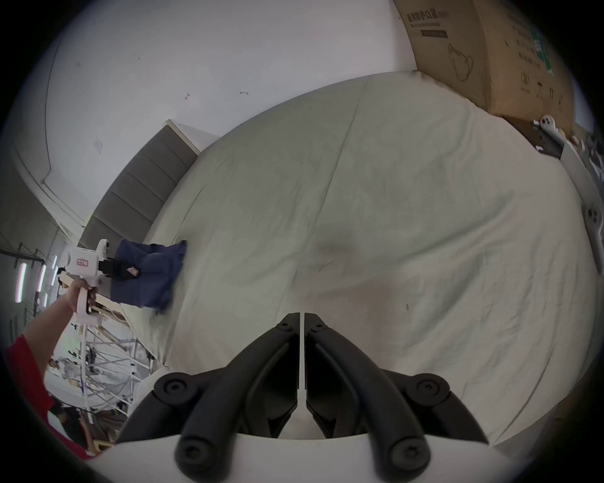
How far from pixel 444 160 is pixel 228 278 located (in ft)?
1.313

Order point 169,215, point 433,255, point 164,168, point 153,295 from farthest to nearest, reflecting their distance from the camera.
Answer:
point 164,168 → point 169,215 → point 153,295 → point 433,255

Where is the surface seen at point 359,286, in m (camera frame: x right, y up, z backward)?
(0.062, -0.048, -0.183)

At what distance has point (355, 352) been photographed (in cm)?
6.4

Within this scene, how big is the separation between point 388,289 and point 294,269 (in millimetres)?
116

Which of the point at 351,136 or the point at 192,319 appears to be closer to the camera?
the point at 192,319

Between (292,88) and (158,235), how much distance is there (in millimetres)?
982

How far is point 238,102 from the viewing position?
2.653ft

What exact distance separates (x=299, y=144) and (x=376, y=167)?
0.740 ft

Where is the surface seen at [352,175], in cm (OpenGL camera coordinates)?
(8.2, 10.6, -26.7)

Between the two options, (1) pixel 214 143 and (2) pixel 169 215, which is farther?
(1) pixel 214 143

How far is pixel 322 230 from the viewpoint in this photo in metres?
0.241

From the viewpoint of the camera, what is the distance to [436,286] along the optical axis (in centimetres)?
14.5

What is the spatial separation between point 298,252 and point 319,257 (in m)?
0.032

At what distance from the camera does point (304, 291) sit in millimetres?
208

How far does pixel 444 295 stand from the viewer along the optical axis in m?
0.137

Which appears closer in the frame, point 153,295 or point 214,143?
point 153,295

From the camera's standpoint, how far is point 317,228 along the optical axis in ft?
0.807

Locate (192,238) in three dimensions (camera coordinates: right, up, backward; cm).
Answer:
(-27.8, 1.0, -40.2)

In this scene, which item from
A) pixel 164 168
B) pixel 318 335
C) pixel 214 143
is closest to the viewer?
pixel 318 335

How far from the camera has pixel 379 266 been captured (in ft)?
0.604

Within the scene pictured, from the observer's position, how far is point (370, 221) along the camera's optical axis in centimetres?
21.5

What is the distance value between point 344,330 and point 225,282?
19.9 cm
